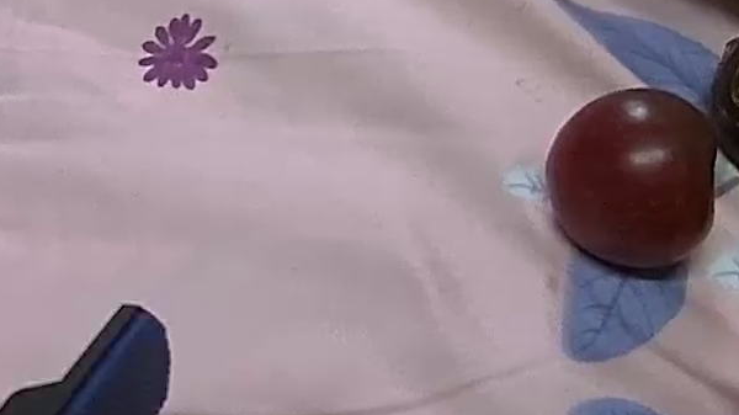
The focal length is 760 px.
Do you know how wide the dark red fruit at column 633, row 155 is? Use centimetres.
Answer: Around 3.7 cm
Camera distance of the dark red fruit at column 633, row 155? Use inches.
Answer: Around 6.2 in
